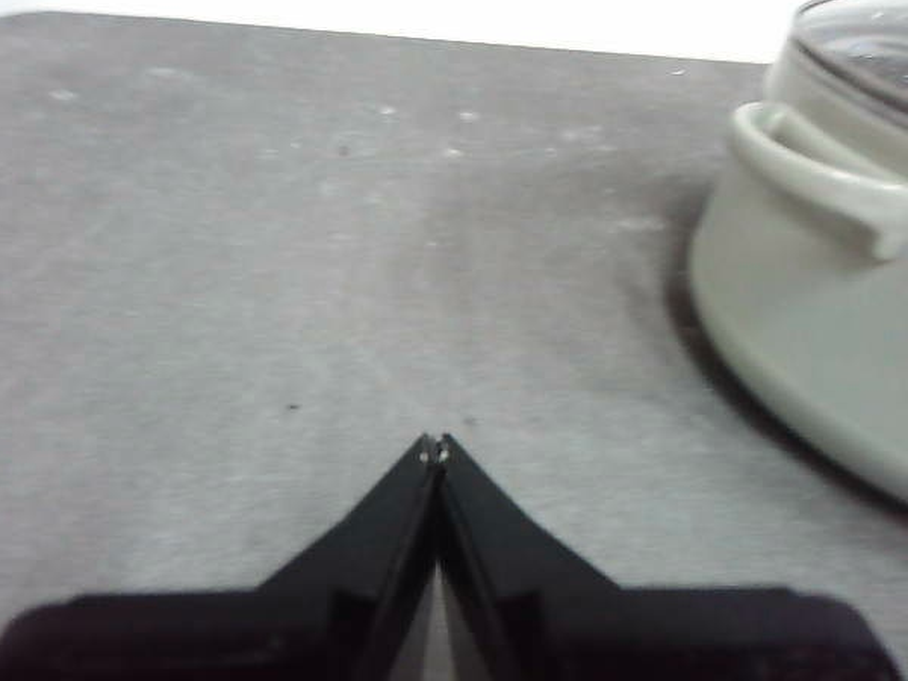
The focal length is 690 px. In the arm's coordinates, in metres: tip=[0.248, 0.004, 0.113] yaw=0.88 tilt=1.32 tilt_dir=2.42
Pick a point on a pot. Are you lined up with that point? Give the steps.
Pot: at (810, 303)
Spot straight below the gripper: below the image
Offset right in the image ≈ 0.137 m
Offset up in the image ≈ 0.108 m
Image right, in the arm's axes = (cos(yaw), sin(yaw)) = (cos(0.88), sin(0.88)) = (0.637, 0.771)
Image up, in the arm's axes = (-sin(yaw), cos(yaw)) = (-0.771, 0.637)
Move = offset right * image right + offset up * image up = 0.137 * (0.637, 0.771) + 0.108 * (-0.771, 0.637) = (0.004, 0.174) m
Target = tip + move = (0.248, 0.004) + (0.004, 0.174) = (0.252, 0.178) m
Length of the move = sqrt(0.004^2 + 0.174^2) = 0.174 m
Lined up (within 0.02 m)? 0.174 >= 0.02, so no
